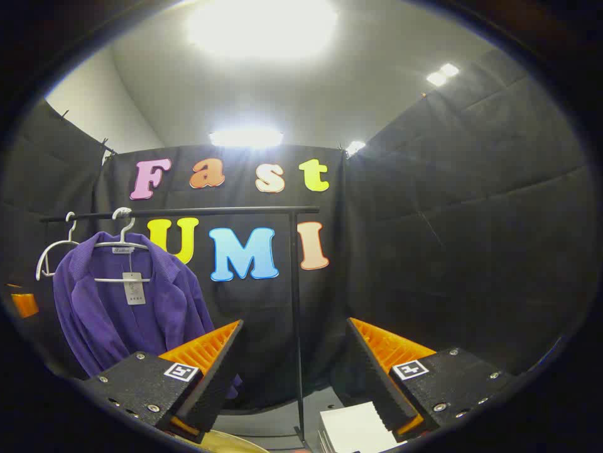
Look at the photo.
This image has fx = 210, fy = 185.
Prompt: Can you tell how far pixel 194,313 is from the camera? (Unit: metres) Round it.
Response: approximately 0.41 m

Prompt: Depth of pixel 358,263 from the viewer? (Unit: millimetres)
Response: approximately 1039 mm

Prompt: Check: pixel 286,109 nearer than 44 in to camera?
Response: nope

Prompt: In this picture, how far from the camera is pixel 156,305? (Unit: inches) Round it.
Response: approximately 14 in

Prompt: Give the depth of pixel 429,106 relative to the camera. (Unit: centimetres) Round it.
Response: approximately 58 cm

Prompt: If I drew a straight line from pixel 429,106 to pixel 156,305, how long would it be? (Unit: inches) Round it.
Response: approximately 48 in

